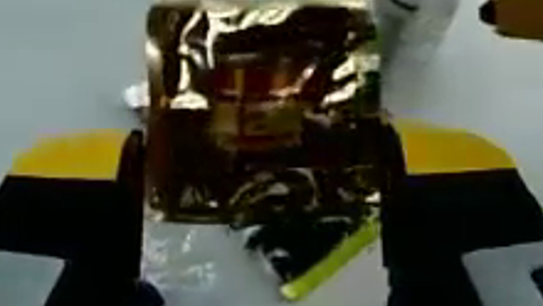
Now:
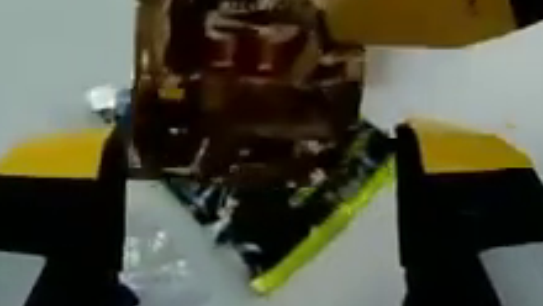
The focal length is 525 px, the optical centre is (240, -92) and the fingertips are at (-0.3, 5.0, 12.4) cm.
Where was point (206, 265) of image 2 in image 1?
[234, 268]
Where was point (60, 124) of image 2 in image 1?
[88, 121]
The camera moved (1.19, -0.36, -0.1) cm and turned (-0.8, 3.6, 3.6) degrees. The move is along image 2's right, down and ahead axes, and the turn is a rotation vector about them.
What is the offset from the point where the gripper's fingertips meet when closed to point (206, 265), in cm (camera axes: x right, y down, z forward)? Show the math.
In image 1: (234, 268)
Lens distortion: too large to triangulate
Depth ≈ 21.9 cm
Right of the camera ≈ -1.8 cm
Down from the camera ≈ 18.0 cm
From the fingertips = (right, down, depth) - fingertips = (-1.8, 18.0, 21.9) - (-0.3, 5.0, 12.4) = (-1.5, 13.0, 9.5) cm
If I closed now, would that point be between the fingertips? no
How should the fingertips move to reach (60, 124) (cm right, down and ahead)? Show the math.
In image 1: (88, 121)
Lens distortion: too large to triangulate
Depth ≈ 28.5 cm
Right of the camera ≈ -10.9 cm
Down from the camera ≈ 13.1 cm
From the fingertips = (right, down, depth) - fingertips = (-10.9, 13.1, 28.5) - (-0.3, 5.0, 12.4) = (-10.6, 8.1, 16.1) cm
If I closed now, would that point be between the fingertips? no
